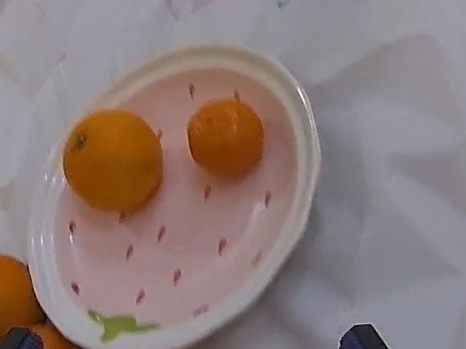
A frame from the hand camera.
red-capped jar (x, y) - No red-capped jar in this image
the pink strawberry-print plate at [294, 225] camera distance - 220 millimetres
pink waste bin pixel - Pink waste bin not visible
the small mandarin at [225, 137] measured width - 43 millimetres
